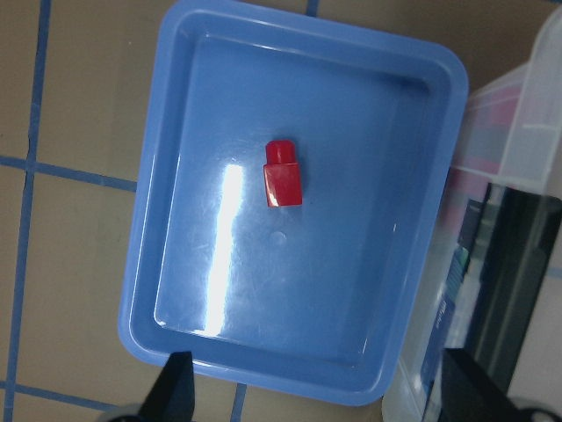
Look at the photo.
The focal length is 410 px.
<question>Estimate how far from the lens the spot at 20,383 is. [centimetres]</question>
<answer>about 43.0 centimetres</answer>
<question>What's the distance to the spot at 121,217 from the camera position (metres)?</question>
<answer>about 0.395 metres</answer>
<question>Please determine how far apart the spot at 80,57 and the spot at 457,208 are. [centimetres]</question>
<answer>about 35.8 centimetres</answer>
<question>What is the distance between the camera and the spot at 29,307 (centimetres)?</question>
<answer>about 41.4 centimetres</answer>
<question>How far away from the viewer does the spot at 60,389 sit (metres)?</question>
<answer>about 0.429 metres</answer>
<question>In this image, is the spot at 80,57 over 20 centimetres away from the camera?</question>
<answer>yes</answer>
